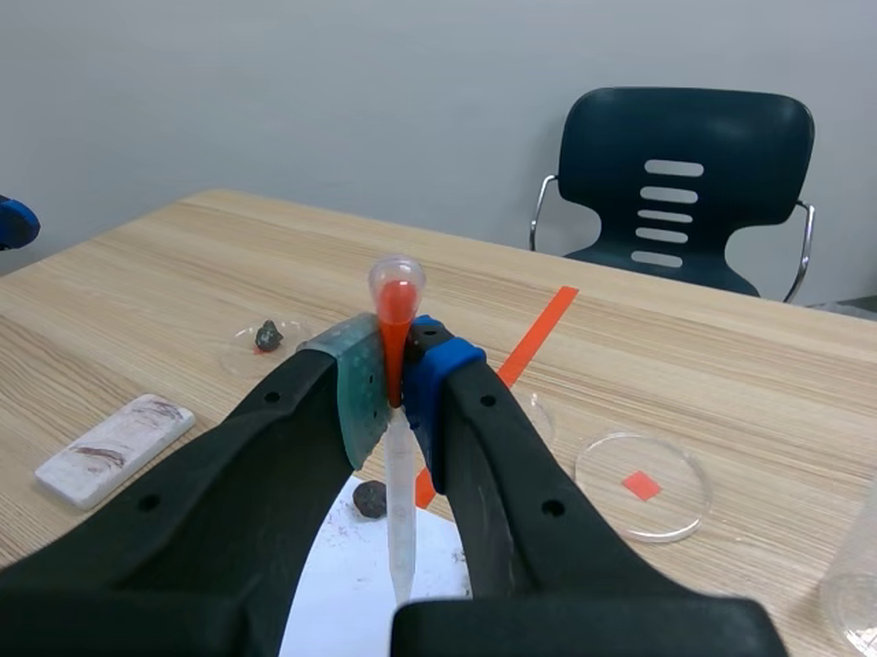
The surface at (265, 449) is 261 mm above the table.
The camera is 319 mm above the table.
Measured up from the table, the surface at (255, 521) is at 253 mm.
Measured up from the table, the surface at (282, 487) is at 252 mm.
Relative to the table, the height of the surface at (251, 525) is 254 mm.
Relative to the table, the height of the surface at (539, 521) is 264 mm.
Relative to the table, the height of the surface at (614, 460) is 0 mm.
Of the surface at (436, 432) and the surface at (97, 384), the surface at (97, 384) is lower.
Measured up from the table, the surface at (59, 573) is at 270 mm.
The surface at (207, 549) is 260 mm above the table.
